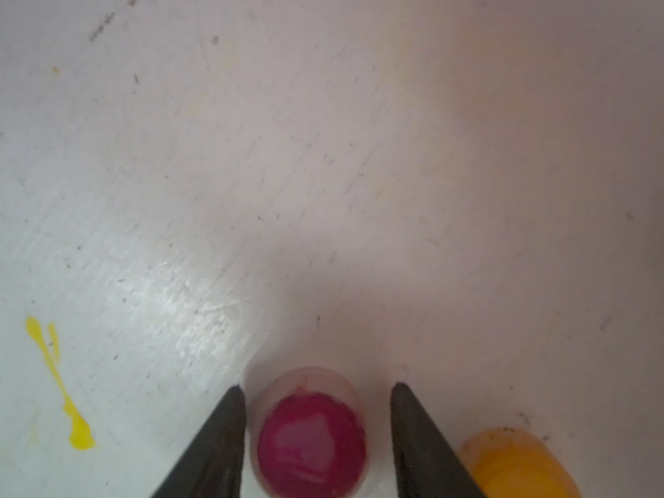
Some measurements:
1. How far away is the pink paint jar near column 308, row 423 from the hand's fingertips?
1.2 centimeters
